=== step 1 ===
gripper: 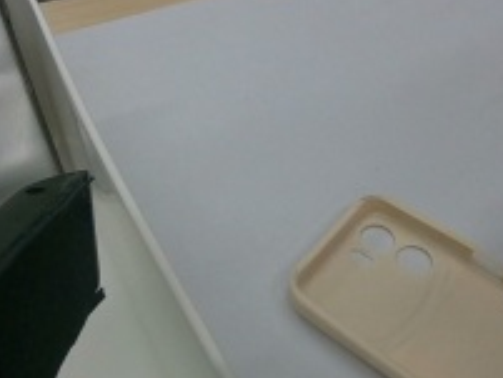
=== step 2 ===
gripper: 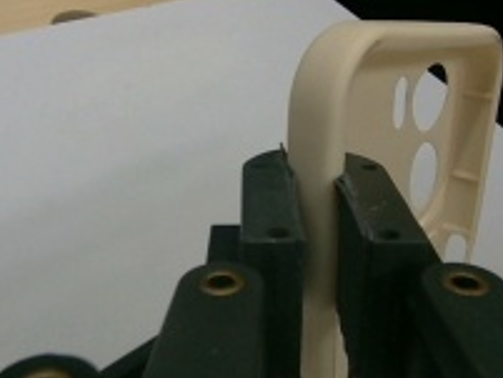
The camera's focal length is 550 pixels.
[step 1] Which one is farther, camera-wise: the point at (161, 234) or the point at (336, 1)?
The point at (336, 1).
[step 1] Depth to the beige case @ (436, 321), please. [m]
Around 0.248 m.
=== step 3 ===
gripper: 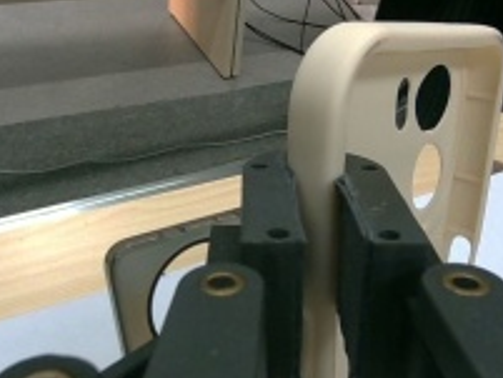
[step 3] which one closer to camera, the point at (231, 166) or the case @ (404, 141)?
The case @ (404, 141).
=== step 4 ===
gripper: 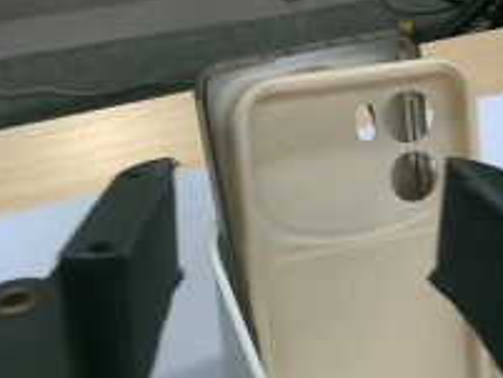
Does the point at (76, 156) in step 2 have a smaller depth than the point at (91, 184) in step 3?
Yes.
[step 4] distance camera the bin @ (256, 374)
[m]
Around 0.146 m.
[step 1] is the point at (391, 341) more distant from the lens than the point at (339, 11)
No.
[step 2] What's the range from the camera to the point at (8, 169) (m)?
Around 0.301 m.
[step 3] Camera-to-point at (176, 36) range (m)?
Around 2.083 m.
